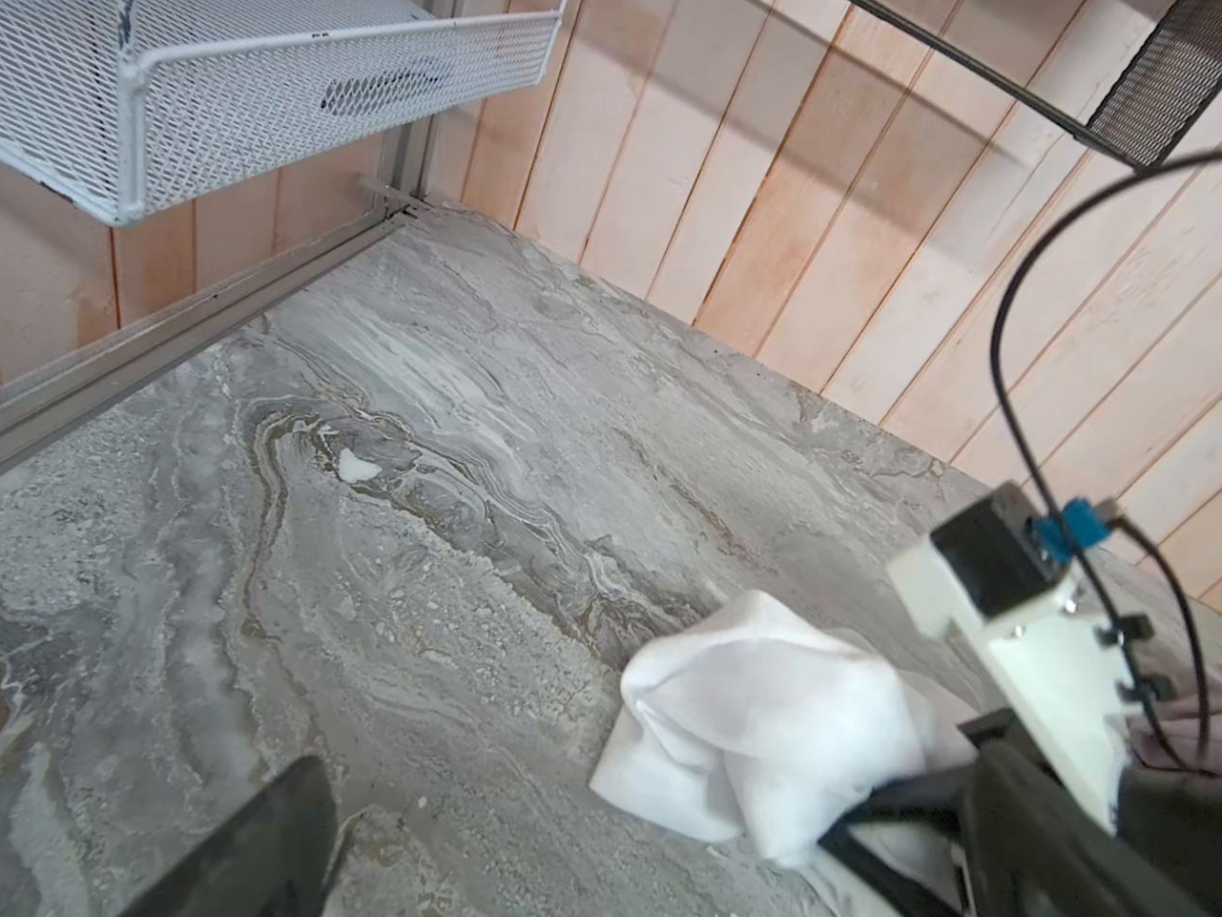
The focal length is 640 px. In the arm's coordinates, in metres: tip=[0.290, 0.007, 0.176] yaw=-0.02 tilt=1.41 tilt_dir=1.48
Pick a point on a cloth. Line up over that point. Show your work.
Cloth: pixel (753, 713)
Going straight down, the gripper lands: below the picture
Offset right in the picture ~ 0.079 m
Offset up in the picture ~ 0.078 m
Picture right, in the arm's axes = (cos(yaw), sin(yaw)) = (cos(-0.02), sin(-0.02)) = (1.000, -0.020)
Picture up, in the arm's axes = (-sin(yaw), cos(yaw)) = (0.020, 1.000)
Move = offset right * picture right + offset up * picture up = 0.079 * (1.000, -0.020) + 0.078 * (0.020, 1.000) = (0.081, 0.076) m
New position = tip + move = (0.290, 0.007) + (0.081, 0.076) = (0.371, 0.083) m
Distance to move = sqrt(0.081**2 + 0.076**2) = 0.111 m
Lined up before moving (within 0.02 m)? 0.111 >= 0.02, so no
